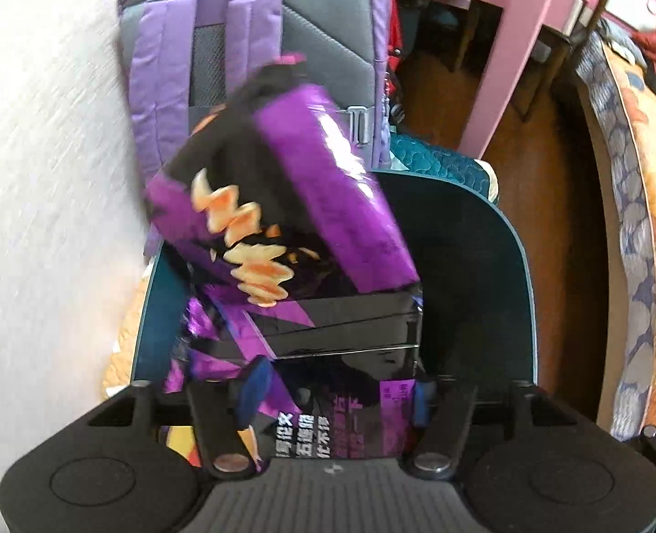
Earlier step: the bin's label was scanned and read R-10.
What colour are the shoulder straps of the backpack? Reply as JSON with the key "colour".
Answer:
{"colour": "purple"}
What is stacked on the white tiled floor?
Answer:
The floor is brown, not white tile
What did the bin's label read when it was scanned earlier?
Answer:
The bin's label read R-10.
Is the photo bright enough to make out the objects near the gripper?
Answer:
Yes, it's clearly lit
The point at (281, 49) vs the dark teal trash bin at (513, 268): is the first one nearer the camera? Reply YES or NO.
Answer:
NO
